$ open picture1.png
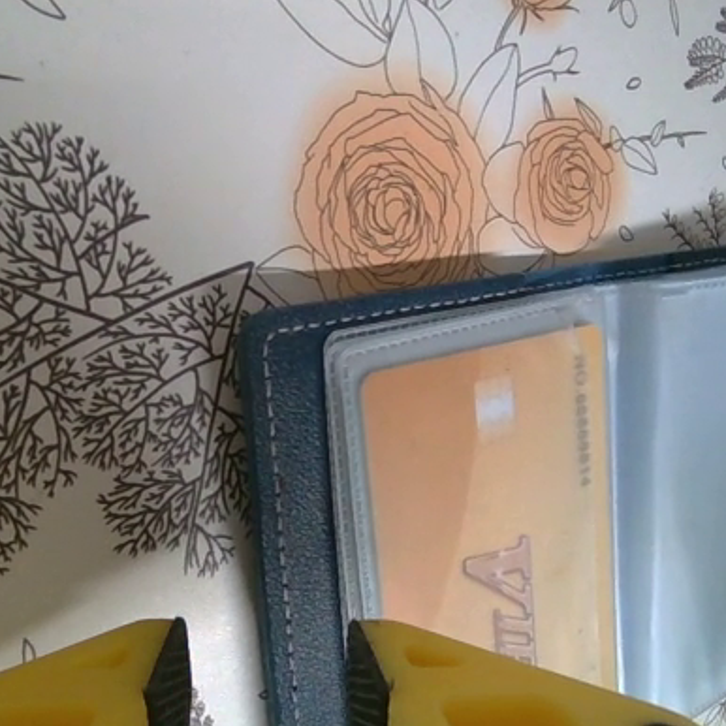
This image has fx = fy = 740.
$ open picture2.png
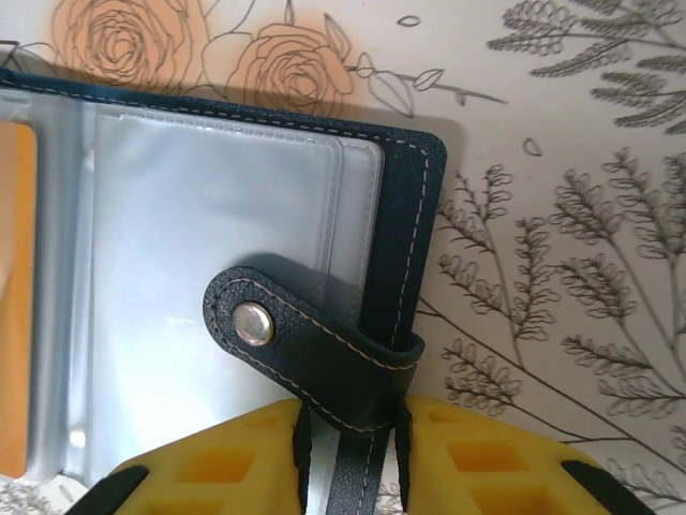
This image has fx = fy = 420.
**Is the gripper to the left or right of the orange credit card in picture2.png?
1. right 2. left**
1

